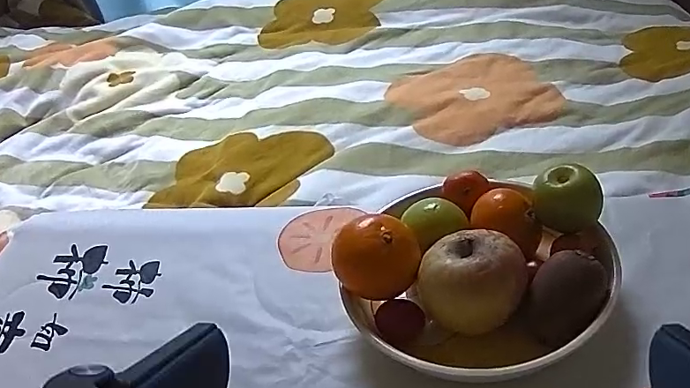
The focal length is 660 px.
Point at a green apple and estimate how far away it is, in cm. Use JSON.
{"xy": [569, 197], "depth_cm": 46.5}
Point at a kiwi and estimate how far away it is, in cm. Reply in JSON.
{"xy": [569, 286], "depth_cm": 42.7}
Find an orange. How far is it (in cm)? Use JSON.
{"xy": [378, 257], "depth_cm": 43.3}
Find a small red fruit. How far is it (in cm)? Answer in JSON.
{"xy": [401, 318], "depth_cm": 43.9}
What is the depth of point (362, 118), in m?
1.043
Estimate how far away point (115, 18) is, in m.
1.789
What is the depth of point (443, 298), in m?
0.422
